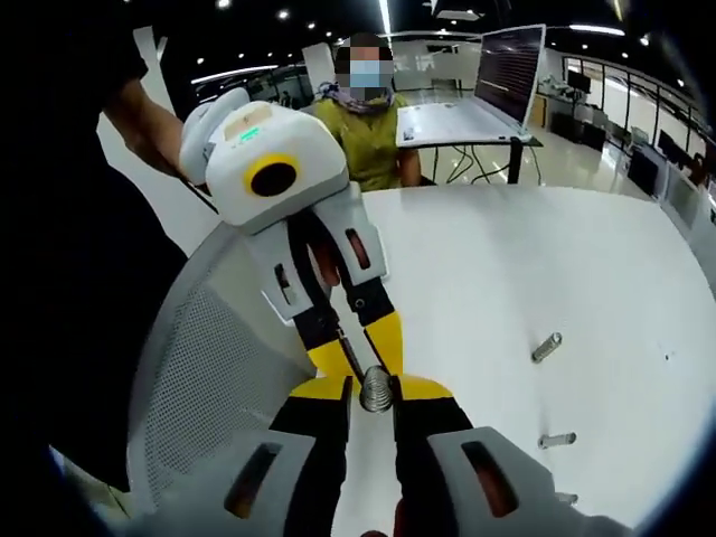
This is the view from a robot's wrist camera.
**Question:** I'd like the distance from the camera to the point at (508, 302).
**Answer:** 279 mm

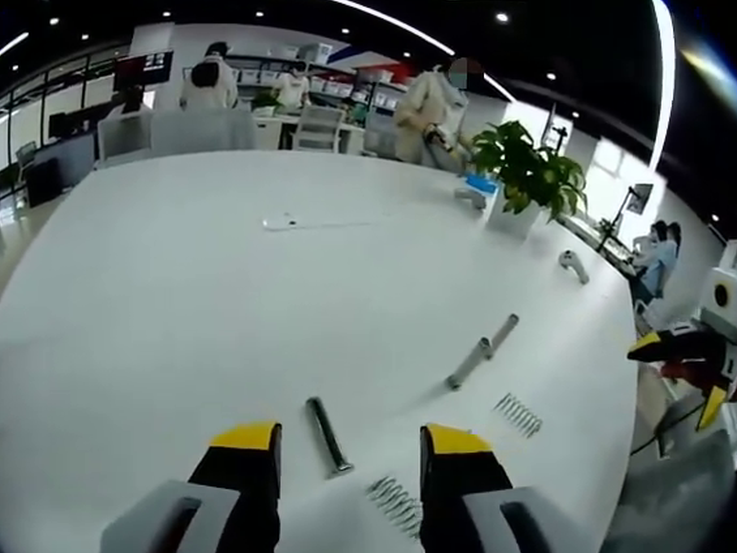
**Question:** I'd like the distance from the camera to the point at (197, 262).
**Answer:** 279 mm

